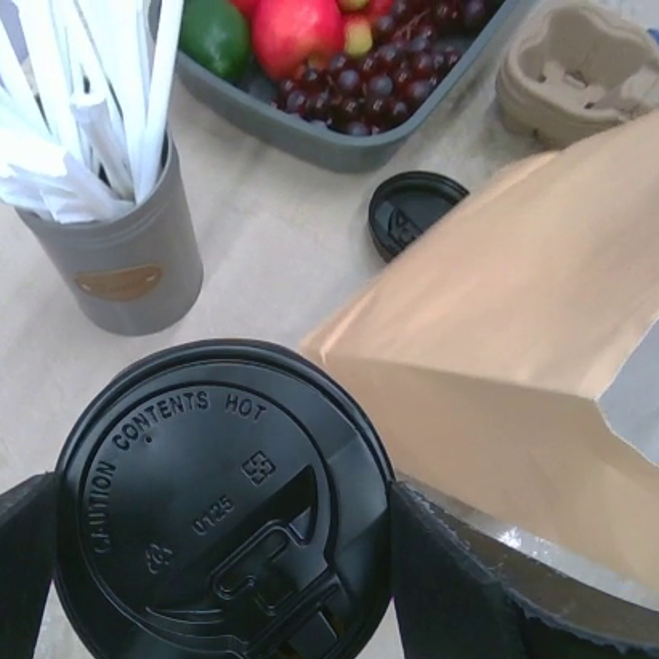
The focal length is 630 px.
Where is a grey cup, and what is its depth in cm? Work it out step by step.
Position in the image: (133, 268)
Edges: (66, 281), (192, 222)
Apparent size = sqrt((192 - 66)^2 + (281 - 222)^2) = 139 px
True size ≈ 9.3 cm
Depth = focal length * true size / apparent size = 630 * 9.3 / 139 = 42.2 cm
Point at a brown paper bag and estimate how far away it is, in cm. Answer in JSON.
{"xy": [550, 361], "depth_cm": 20.1}
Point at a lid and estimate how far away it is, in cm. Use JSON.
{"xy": [222, 537], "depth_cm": 14.2}
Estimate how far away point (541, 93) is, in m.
0.470
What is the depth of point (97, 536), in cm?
14.3
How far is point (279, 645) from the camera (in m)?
0.140
